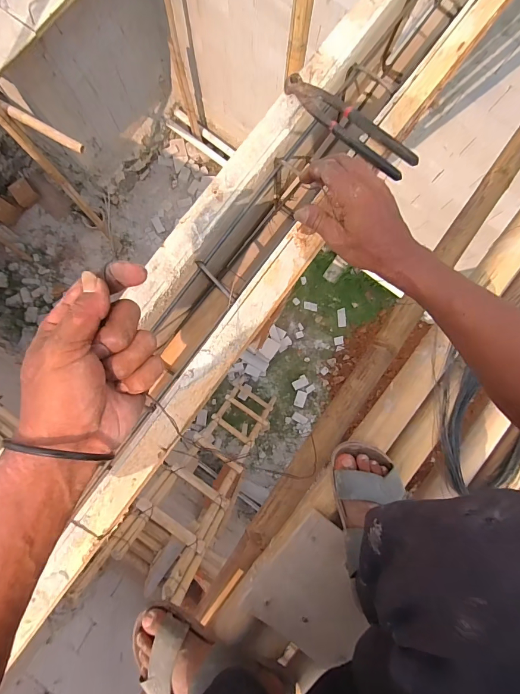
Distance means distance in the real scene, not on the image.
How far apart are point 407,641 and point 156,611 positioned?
1.506 feet

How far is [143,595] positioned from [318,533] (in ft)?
6.927

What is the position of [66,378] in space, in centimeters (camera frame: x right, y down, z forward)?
(-11.1, 1.8, 19.9)

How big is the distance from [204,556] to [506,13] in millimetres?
3499

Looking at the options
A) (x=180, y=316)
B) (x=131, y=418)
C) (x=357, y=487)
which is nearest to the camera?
(x=131, y=418)

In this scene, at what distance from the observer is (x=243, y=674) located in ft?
1.531

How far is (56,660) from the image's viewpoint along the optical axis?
157.3 centimetres

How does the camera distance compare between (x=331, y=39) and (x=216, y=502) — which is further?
(x=216, y=502)

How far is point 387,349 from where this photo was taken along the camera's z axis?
0.729 m

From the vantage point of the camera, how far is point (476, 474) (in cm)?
55.5

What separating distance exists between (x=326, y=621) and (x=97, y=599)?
1.952m

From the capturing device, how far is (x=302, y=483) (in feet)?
2.301

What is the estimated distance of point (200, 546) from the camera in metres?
2.038

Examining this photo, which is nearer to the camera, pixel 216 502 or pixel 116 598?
pixel 116 598

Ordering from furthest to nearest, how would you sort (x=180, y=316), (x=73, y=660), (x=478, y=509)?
(x=73, y=660), (x=180, y=316), (x=478, y=509)

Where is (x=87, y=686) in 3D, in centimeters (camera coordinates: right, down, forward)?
(-80.1, 157.3, 161.2)

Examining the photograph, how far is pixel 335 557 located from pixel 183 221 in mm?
539

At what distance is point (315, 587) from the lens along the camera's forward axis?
1.703ft

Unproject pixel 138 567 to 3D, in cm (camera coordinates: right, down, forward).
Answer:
(-73.2, 132.6, 209.2)

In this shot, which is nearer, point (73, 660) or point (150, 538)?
point (73, 660)

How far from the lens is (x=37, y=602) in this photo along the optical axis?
42.0 centimetres

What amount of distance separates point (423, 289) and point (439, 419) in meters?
0.315

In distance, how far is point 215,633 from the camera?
1.705 feet
